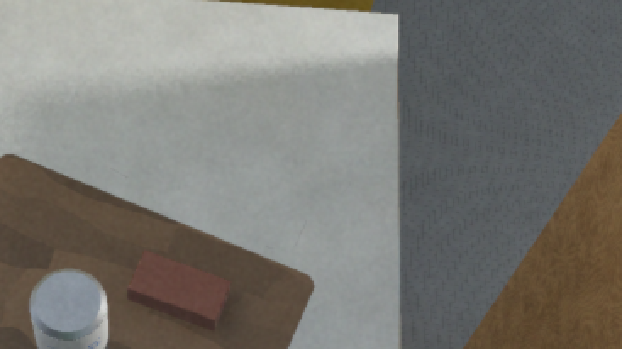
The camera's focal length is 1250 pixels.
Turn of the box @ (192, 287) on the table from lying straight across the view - 18°
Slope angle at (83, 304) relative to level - 0°
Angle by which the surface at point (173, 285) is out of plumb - 90°
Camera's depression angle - 60°
